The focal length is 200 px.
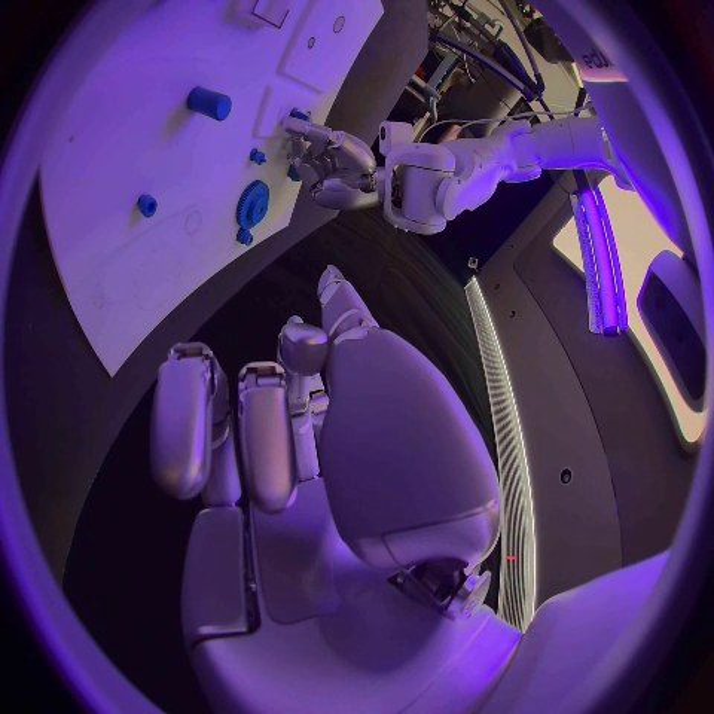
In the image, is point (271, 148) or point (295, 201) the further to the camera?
point (295, 201)

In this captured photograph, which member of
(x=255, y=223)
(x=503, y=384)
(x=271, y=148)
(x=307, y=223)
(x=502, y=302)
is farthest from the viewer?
(x=502, y=302)

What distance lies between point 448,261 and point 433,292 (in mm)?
1182

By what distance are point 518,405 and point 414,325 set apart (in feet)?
3.358

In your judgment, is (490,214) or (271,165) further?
(490,214)

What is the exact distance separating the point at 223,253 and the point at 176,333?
121 millimetres

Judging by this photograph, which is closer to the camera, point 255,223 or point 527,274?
point 255,223

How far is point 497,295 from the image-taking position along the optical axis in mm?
2117

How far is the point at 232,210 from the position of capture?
214 millimetres

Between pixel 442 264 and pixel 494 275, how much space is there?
78.5cm

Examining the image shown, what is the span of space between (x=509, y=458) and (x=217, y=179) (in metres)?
1.781

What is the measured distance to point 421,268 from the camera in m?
2.035

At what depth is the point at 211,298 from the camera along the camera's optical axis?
288mm

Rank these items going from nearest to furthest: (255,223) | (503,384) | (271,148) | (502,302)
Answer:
(271,148), (255,223), (503,384), (502,302)

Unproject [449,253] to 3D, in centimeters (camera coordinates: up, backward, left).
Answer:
(124.8, -265.8, -148.2)

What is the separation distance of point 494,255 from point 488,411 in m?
2.236

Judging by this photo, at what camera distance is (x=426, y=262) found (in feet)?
7.403

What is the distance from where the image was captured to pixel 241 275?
348mm

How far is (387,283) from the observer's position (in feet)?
4.623

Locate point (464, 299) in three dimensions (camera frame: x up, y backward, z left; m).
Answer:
(0.670, -2.606, -1.649)

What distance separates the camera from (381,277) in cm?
140.0

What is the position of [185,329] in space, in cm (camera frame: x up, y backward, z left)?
(3.5, -25.1, 26.1)

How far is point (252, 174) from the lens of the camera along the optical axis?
0.205m
